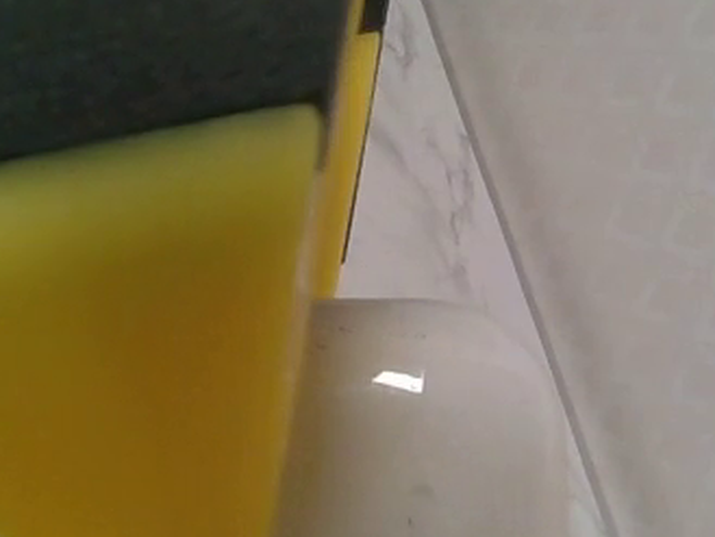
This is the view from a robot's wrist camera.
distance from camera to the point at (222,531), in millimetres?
Estimated at 60 mm.
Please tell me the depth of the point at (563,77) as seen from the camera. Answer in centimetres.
Estimated at 68.9 cm.
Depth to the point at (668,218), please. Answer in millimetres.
Close to 605 mm.
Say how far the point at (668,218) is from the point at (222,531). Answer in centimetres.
It's about 59.3 cm.
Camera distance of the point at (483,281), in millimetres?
Roughly 617 mm.
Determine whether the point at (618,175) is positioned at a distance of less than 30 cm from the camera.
No
